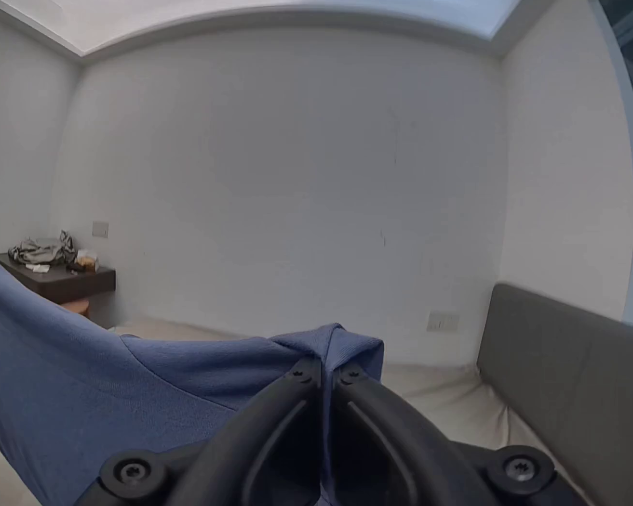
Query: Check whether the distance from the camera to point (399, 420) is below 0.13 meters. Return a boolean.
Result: true
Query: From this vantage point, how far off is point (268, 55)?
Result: about 1.33 meters
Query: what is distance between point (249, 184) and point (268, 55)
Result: about 0.81 meters
